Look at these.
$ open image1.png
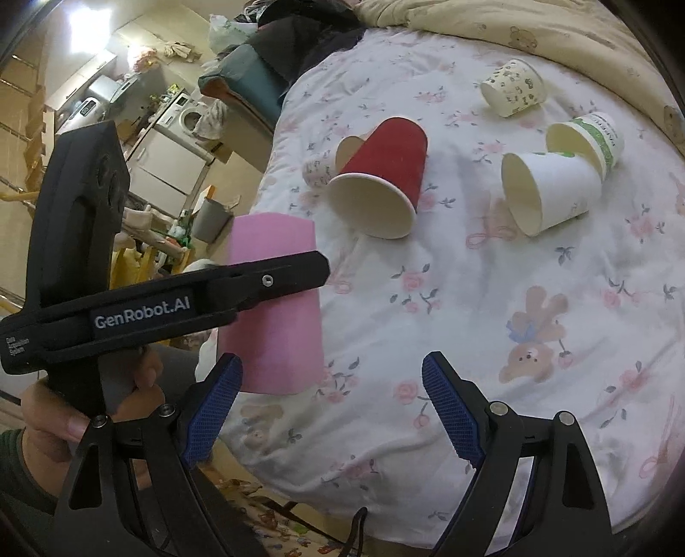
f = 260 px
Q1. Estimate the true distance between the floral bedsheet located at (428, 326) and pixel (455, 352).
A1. 3.3 cm

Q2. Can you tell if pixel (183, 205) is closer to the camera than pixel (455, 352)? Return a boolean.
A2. false

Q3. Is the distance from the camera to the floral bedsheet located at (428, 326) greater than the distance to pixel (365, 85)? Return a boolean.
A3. false

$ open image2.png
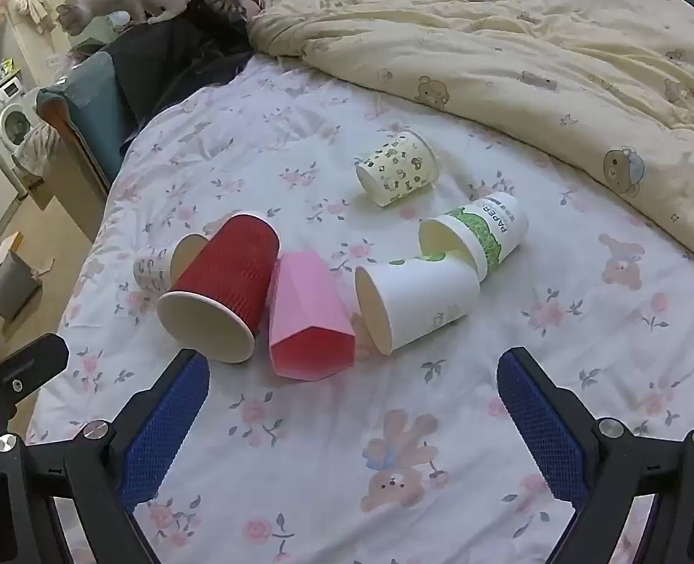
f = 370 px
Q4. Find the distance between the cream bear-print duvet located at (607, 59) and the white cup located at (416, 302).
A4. 56.1 cm

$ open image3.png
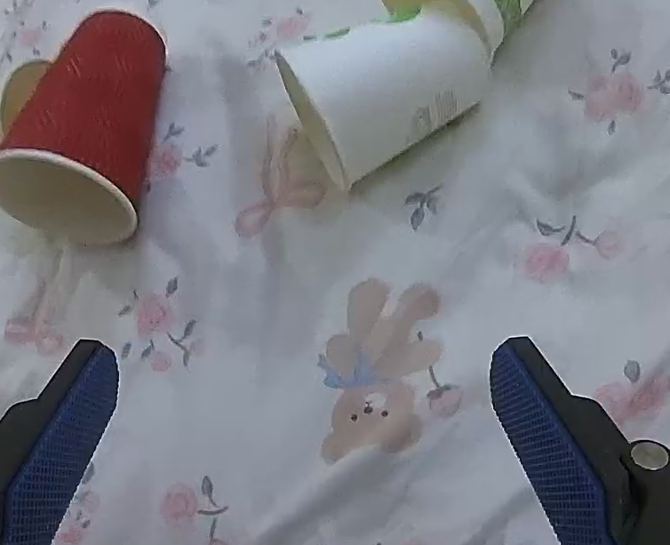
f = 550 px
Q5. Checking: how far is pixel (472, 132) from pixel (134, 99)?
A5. 17.7 cm

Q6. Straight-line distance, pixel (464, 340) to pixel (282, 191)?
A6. 11.6 cm

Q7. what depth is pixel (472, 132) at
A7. 24.6 cm

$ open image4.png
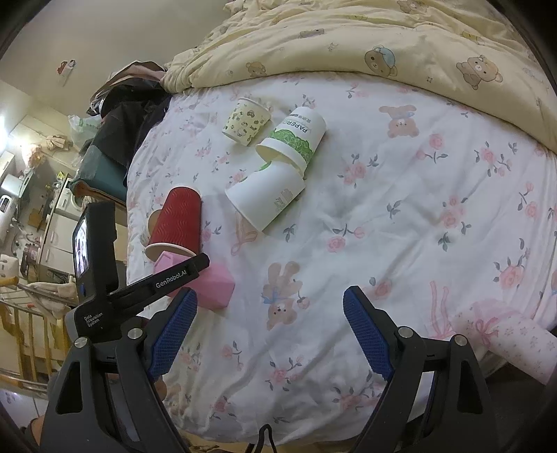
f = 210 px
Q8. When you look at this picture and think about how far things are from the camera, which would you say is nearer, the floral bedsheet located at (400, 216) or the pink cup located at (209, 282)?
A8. the floral bedsheet

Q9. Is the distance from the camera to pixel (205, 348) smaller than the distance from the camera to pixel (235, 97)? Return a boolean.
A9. true

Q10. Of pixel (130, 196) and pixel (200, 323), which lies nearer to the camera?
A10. pixel (200, 323)

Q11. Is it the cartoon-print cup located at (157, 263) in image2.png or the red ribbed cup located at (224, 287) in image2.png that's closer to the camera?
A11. the red ribbed cup

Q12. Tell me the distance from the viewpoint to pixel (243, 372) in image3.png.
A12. 24.6 cm

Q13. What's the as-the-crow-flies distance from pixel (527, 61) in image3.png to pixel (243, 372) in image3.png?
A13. 20.3 cm

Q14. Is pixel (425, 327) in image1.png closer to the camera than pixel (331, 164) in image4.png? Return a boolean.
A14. true

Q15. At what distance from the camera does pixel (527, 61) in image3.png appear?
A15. 24.6 cm

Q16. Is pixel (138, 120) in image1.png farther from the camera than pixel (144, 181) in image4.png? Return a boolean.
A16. true

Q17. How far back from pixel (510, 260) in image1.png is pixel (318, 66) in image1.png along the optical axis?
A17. 33.4 cm

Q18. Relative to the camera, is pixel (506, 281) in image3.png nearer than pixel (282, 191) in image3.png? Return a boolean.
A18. true

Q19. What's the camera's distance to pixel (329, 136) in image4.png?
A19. 26.4 cm

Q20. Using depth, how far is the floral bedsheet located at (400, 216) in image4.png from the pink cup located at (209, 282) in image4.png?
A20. 23.2 cm

